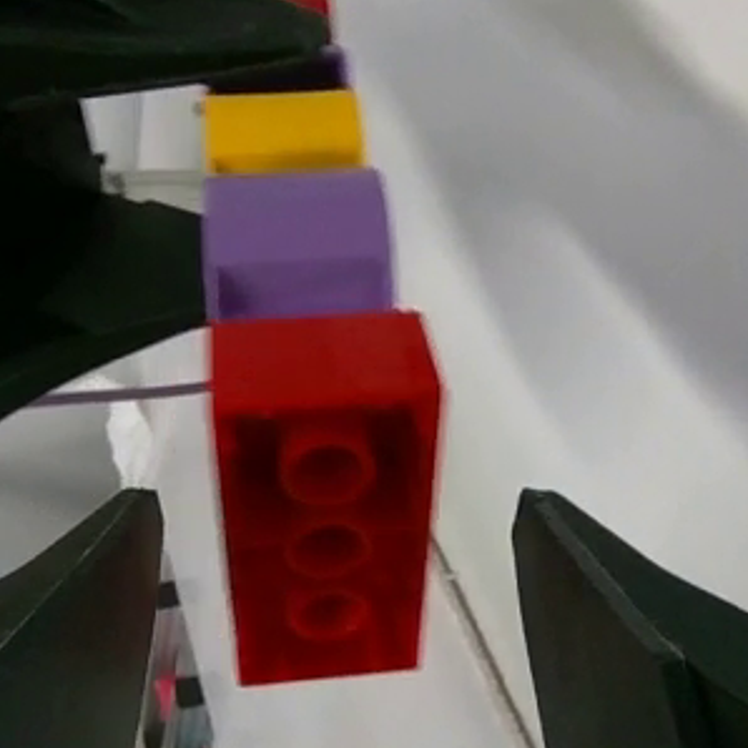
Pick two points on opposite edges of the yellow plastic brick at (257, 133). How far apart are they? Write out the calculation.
Physical size ≈ 3.0 cm
Endpoints: (203, 136), (359, 129)
Size in pixels = √((359 − 203)² + (136 − 129)²) = 156 px
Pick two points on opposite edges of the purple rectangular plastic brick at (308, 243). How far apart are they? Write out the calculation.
Physical size ≈ 3.1 cm
Endpoints: (205, 250), (391, 239)
Size in pixels = √((391 − 205)² + (250 − 239)²) = 186 px
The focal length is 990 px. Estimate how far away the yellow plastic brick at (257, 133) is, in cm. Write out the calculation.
Distance = focal length × physical size / size in pixels = 990 × 3.0 / 156 = 19.0 cm
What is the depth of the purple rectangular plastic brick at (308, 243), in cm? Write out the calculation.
Distance = focal length × physical size / size in pixels = 990 × 3.1 / 186 = 16.5 cm
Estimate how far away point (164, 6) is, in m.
0.209
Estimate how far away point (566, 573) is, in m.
0.115
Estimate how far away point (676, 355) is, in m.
0.276
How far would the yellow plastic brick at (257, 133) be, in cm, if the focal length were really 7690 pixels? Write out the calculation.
Distance = focal length × physical size / size in pixels = 7690 × 3.0 / 156 = 147.9 cm
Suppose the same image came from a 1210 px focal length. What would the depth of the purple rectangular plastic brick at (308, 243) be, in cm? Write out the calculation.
Distance = focal length × physical size / size in pixels = 1210 × 3.1 / 186 = 20.2 cm
